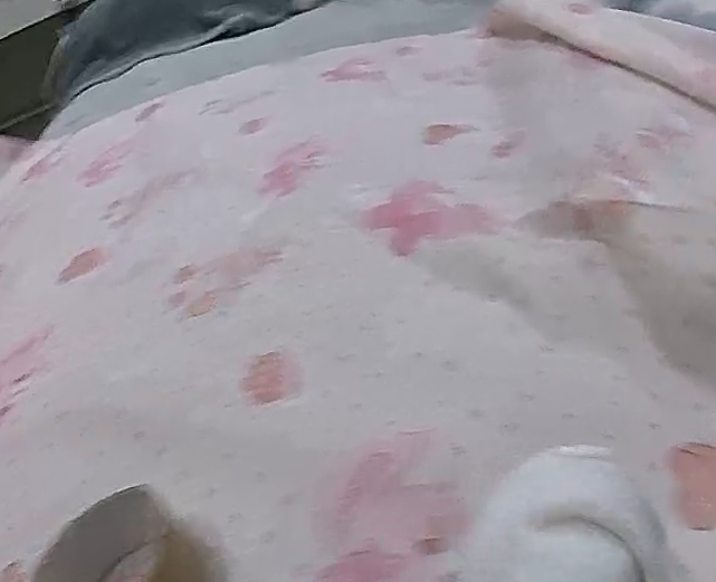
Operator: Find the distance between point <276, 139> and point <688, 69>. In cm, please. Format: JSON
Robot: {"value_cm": 26.4}
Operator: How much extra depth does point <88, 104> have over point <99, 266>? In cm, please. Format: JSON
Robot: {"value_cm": 40.3}
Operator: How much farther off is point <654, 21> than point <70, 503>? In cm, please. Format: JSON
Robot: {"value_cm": 8.5}
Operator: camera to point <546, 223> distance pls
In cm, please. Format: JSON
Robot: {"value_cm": 25.1}
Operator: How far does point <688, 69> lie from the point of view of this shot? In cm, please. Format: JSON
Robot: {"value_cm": 23.1}
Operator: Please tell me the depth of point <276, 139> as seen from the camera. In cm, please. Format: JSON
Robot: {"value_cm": 43.1}
